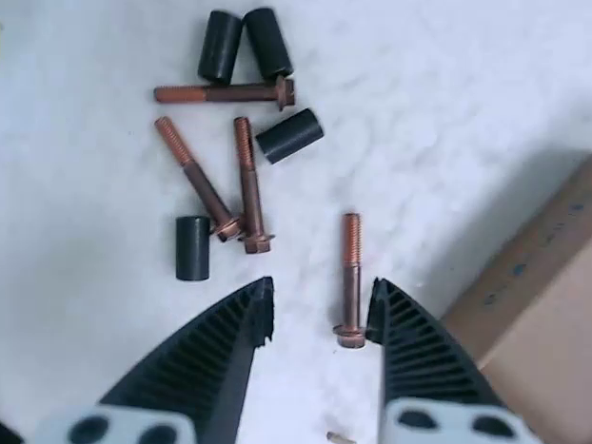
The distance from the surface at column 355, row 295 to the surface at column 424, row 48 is one hundred forty-four millimetres.
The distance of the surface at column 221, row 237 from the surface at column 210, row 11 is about one hundred twenty-two millimetres.
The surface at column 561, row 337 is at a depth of two hundred fifty-five millimetres.
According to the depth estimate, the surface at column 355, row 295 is two hundred forty millimetres from the camera.
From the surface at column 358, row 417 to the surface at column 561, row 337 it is one hundred thirty millimetres.
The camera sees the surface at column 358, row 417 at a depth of two hundred fifty-seven millimetres.
